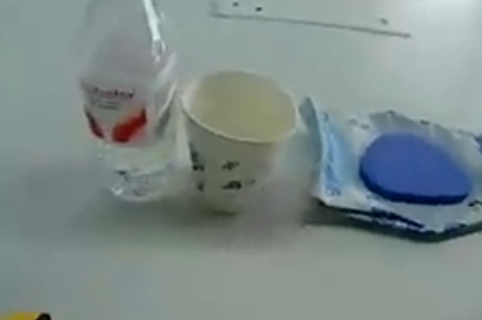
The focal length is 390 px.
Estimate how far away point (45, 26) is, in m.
0.434
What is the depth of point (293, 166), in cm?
32.4
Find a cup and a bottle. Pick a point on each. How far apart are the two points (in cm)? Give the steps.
Cup: pixel (241, 112), depth ≈ 26.1 cm
Bottle: pixel (129, 60), depth ≈ 19.3 cm
Offset in the image plane ≈ 5.9 cm
Depth offset = 26.1 − 19.3 = 6.8 cm
Total distance = √(offset in the image plane² + depth offset²) = √(5.9² + 6.8²) = 9.0 cm
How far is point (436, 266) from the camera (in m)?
0.270
